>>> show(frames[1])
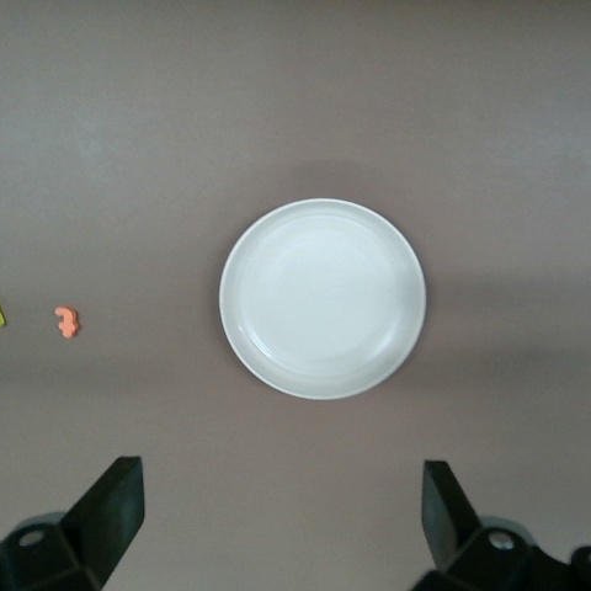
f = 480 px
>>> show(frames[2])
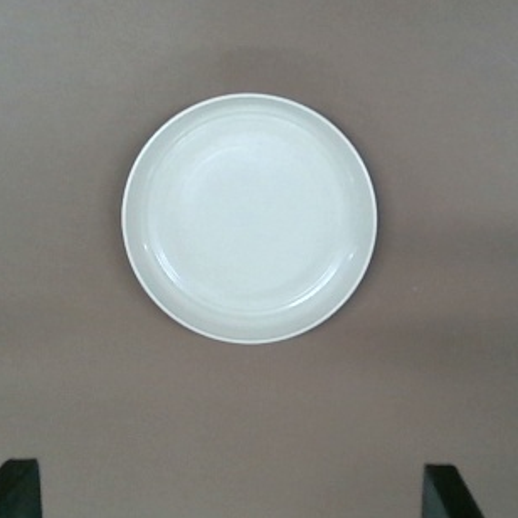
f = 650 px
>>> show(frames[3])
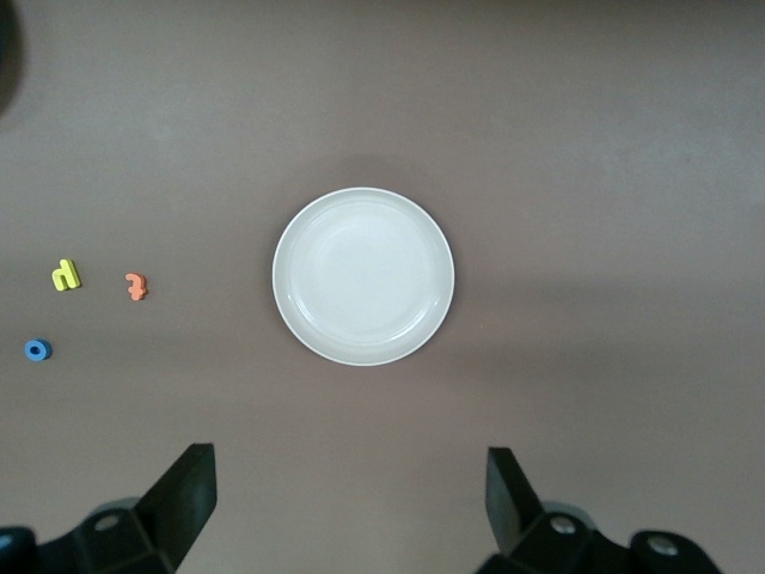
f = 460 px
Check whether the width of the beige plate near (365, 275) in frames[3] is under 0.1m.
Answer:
No
